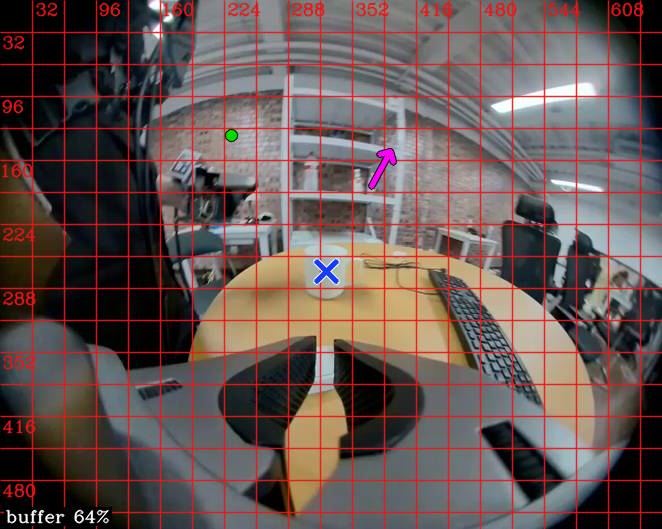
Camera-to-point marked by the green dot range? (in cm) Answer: 128.7
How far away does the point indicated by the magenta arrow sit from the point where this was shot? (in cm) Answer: 105.9
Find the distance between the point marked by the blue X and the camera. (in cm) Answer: 28.8
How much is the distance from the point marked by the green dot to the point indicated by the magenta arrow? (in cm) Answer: 170.3
